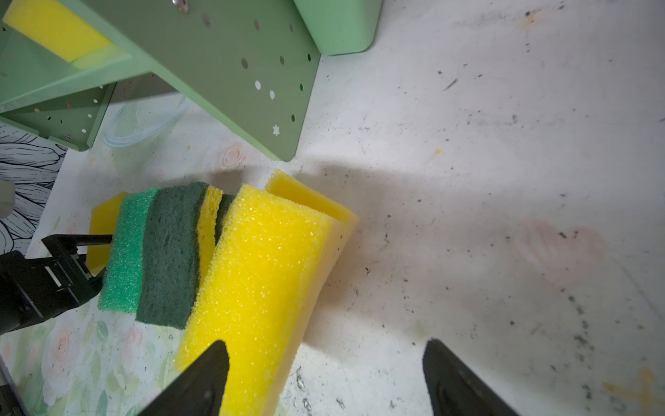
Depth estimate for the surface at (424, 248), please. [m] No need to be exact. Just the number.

0.16

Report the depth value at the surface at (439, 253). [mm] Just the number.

155

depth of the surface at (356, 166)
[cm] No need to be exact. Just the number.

20

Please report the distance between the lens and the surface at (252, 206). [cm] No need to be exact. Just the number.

14

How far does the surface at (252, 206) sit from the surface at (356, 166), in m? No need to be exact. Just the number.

0.09

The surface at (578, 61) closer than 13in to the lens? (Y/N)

Y

